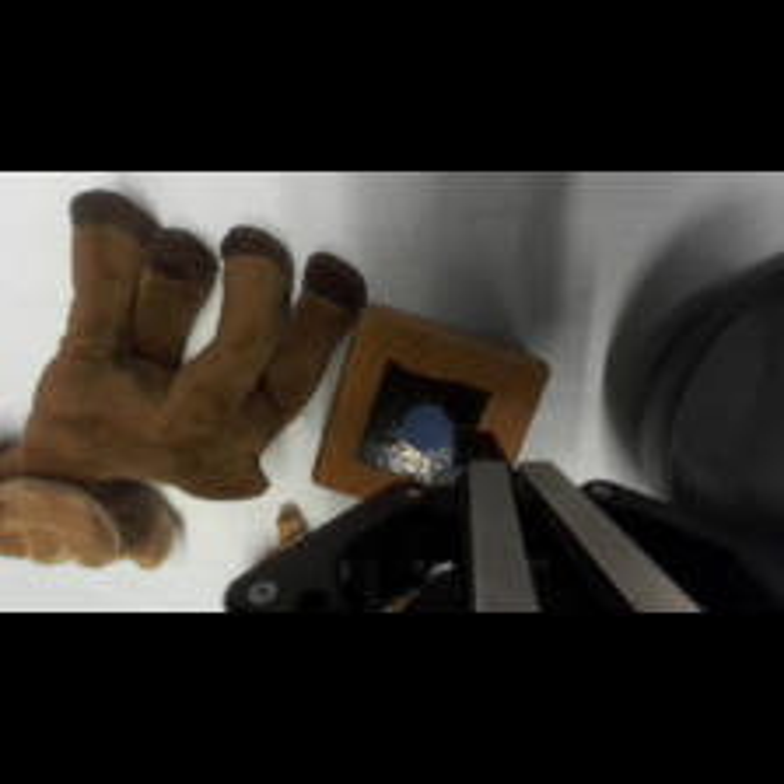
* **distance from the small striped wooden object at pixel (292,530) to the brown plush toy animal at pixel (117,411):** 11.3 centimetres
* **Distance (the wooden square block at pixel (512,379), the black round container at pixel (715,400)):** 12.6 centimetres
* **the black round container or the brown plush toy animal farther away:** the black round container
